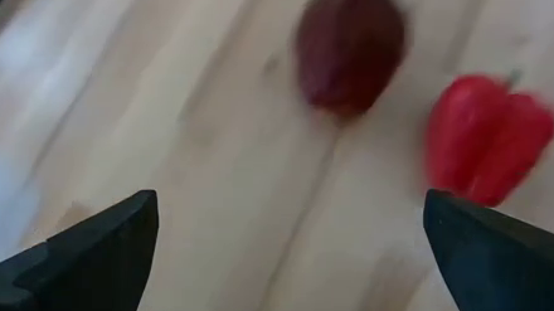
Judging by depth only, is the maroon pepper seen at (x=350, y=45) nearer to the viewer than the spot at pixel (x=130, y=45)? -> yes
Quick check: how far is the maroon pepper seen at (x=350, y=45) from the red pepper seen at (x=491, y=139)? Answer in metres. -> Estimated: 0.094 m.
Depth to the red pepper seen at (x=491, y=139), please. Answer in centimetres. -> Around 22.9 cm.
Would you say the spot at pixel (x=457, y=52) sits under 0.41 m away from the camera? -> yes
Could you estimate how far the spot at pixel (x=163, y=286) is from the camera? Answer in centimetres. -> Approximately 28.6 cm.
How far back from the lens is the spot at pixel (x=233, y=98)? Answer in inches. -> Looks like 12.4 in.
